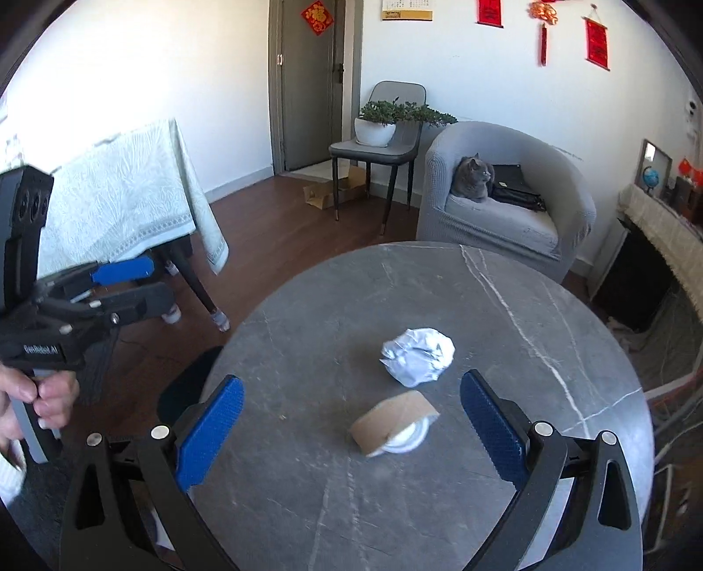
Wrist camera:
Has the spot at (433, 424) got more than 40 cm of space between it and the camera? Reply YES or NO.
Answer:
NO
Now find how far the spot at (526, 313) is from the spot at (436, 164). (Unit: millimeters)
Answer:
approx. 783 mm
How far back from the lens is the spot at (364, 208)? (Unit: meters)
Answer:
approx. 1.640 m
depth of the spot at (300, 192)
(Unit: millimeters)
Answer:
approx. 1865 mm
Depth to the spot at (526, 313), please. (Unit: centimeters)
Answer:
approx. 26.6 cm
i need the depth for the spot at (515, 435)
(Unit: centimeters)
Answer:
approx. 6.4 cm
